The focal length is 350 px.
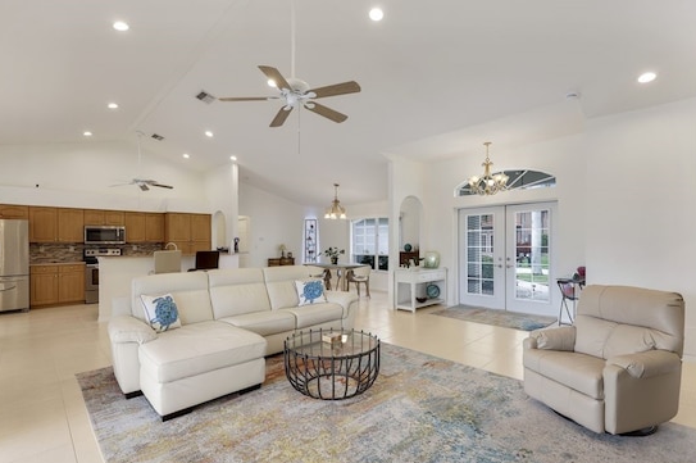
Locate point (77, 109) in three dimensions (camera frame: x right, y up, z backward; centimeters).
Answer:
(-426, 191, -540)

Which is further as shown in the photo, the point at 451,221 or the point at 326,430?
the point at 451,221

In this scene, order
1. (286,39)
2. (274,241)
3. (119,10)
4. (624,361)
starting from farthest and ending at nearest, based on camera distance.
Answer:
1. (274,241)
2. (286,39)
3. (119,10)
4. (624,361)

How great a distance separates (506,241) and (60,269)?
8811mm

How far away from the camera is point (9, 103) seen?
4668 mm

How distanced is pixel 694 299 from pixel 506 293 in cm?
266

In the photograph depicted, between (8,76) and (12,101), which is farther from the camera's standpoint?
(12,101)

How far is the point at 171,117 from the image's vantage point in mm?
6273

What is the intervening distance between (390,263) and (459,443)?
4.42m

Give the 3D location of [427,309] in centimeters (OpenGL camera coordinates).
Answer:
(151, -149, -655)

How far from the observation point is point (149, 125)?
22.3 ft

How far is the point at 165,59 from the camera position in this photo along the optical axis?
4.19 metres

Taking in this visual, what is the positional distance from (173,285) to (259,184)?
21.1ft

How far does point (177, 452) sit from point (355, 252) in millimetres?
8093

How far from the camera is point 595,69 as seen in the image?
3.51 m

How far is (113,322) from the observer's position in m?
3.10

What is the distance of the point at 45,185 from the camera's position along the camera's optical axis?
7.08 meters

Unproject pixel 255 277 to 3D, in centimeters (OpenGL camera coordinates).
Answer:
(-120, -60, -444)

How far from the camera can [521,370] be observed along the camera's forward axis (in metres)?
3.52

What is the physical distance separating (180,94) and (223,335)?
4.07 meters

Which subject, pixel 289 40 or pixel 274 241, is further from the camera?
pixel 274 241

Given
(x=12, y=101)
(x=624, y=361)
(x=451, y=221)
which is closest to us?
(x=624, y=361)

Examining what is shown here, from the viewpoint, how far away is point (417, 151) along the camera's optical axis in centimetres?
641
